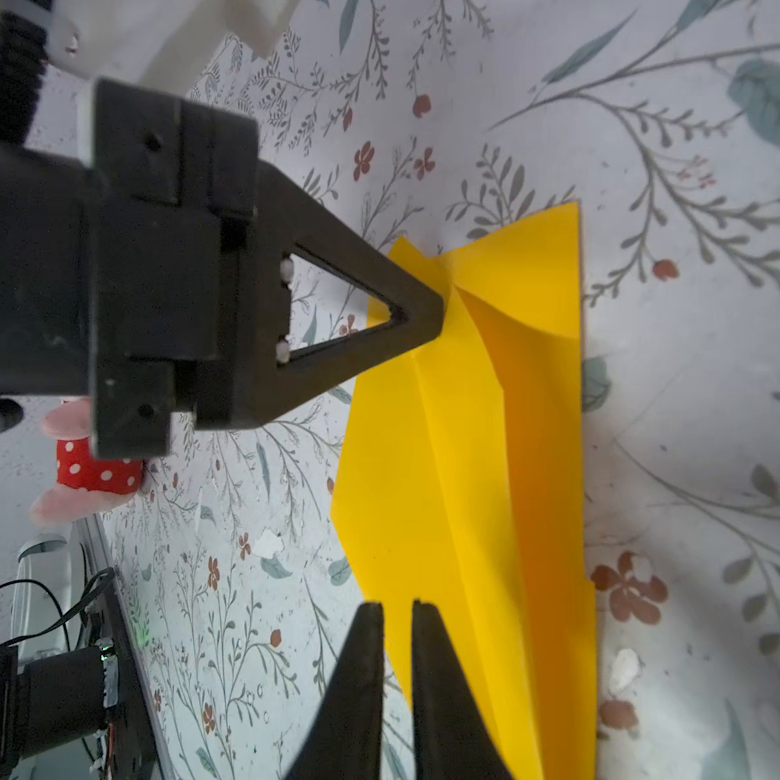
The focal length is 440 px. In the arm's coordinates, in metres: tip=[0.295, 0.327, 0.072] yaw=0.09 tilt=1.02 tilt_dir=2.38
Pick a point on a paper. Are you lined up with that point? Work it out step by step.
Paper: pixel (460, 478)
Going straight down, the gripper lands at: (510, 594)
Offset right in the picture ≈ -0.018 m
Offset up in the picture ≈ 0.031 m
Picture right, in the arm's axes = (cos(yaw), sin(yaw)) = (cos(0.09), sin(0.09)) = (0.996, 0.090)
Picture up, in the arm's axes = (-sin(yaw), cos(yaw)) = (-0.090, 0.996)
Move = offset right × picture right + offset up × picture up = -0.018 × (0.996, 0.090) + 0.031 × (-0.090, 0.996) = (-0.021, 0.029) m
Goal = tip + move = (0.295, 0.327) + (-0.021, 0.029) = (0.274, 0.356) m
Length of the move = √((-0.021)² + 0.029²) = 0.036 m
Lined up (within 0.02 m)? 0.036 ≥ 0.02, so no
